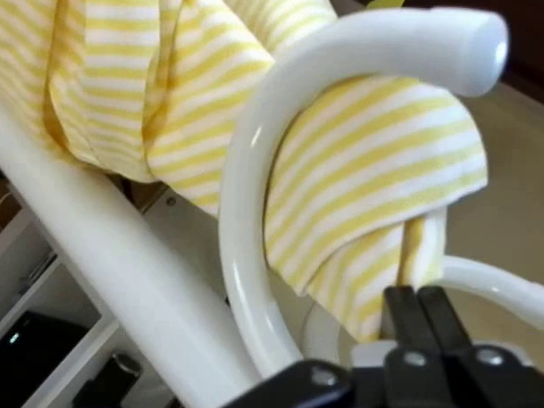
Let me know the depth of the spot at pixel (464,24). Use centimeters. The spot at pixel (464,24) sits about 14 centimeters away.
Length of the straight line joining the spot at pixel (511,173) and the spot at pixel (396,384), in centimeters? They're about 139 centimeters apart.
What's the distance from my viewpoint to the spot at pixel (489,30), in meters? Somewhere near 0.14 meters.
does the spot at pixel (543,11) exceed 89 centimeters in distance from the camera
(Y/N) Y
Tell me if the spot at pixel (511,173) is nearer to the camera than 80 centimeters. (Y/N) N
